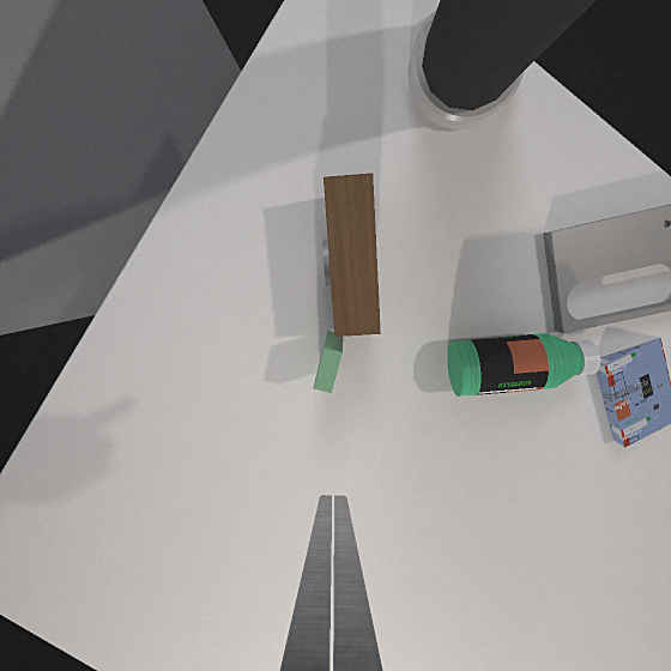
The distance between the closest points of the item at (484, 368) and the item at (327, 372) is 9.7cm.
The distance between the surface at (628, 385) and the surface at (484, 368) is 15.3cm.
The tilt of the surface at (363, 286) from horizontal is 0°.
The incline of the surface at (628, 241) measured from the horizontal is 0°.
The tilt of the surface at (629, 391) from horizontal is 14°.
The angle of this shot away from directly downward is 11°.
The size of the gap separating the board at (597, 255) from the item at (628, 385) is 2.7cm.
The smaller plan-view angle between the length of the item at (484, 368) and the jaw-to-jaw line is 6°.
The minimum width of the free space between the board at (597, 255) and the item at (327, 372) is 19.4cm.
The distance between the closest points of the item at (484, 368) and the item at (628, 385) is 1.8cm.
